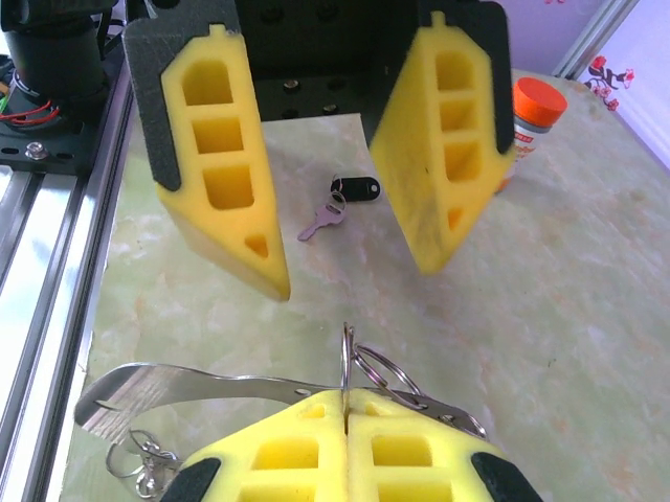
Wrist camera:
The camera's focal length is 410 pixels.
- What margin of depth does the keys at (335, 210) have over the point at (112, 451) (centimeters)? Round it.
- About 15 cm further away.
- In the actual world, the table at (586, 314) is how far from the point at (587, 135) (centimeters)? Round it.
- Best guess: 35 cm.
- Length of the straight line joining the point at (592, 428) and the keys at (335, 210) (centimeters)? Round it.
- It comes to 26 cm.
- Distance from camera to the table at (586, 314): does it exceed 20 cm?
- Yes.
